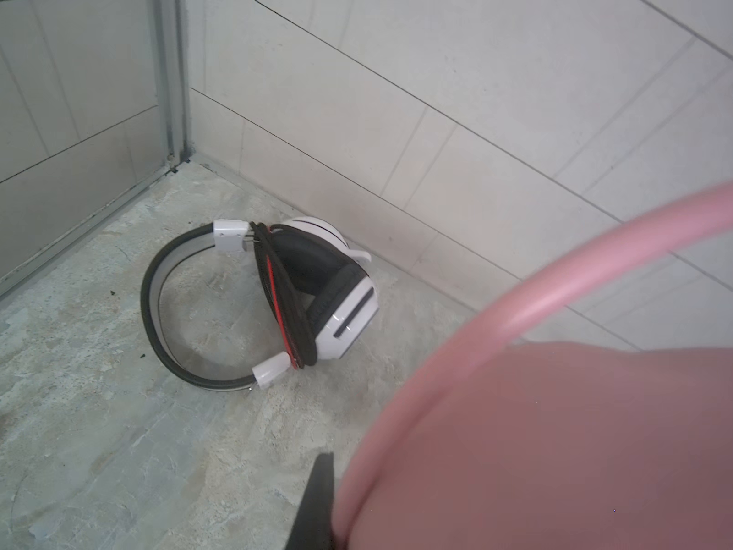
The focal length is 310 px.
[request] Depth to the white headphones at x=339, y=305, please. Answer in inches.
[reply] ~11.1 in
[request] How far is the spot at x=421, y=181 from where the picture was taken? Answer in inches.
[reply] ~16.4 in
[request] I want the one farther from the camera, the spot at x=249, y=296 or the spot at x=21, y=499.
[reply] the spot at x=249, y=296
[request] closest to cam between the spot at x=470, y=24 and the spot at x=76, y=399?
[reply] the spot at x=76, y=399
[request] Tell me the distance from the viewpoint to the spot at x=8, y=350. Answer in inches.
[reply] ~9.0 in
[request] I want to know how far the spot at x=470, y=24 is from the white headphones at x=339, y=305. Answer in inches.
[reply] ~10.7 in
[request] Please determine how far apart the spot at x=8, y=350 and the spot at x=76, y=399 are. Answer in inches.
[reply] ~2.8 in
